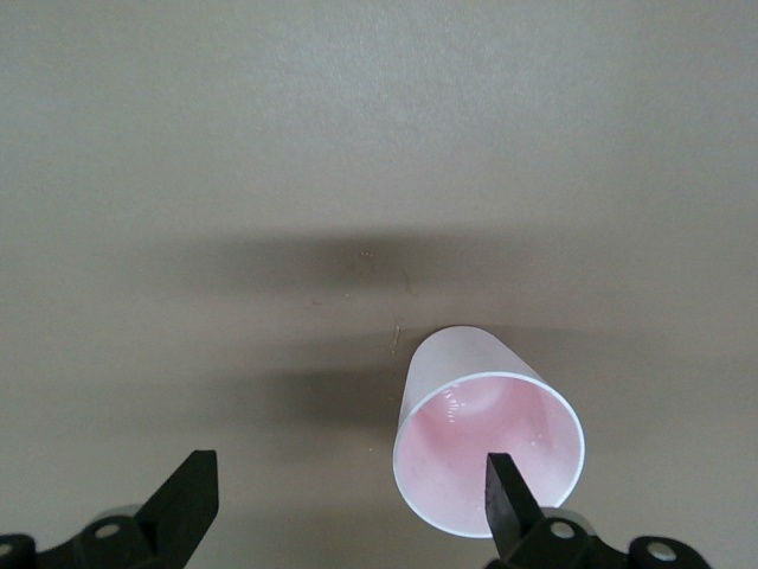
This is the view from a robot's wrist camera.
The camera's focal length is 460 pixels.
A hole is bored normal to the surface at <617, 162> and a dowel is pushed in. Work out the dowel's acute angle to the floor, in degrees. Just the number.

90

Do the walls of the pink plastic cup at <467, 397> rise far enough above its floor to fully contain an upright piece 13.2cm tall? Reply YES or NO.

NO

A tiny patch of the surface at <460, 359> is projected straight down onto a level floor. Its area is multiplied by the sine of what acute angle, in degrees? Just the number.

6

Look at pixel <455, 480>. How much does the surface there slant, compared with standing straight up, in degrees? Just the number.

16

